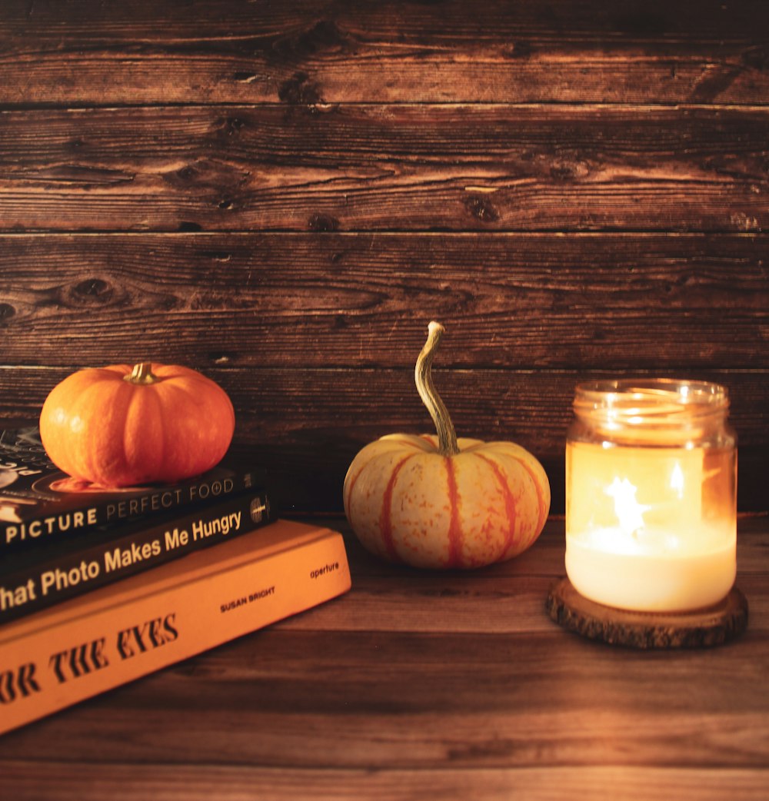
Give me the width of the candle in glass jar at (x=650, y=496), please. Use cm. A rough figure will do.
Approximately 7 centimetres
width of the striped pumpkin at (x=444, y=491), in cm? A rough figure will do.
Approximately 10 centimetres
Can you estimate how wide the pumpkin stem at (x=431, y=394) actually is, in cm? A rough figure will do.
Approximately 1 centimetre
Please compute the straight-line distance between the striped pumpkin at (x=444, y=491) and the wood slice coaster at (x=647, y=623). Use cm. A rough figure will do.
Approximately 12 centimetres
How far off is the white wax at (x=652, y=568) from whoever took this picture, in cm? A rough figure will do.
Approximately 49 centimetres
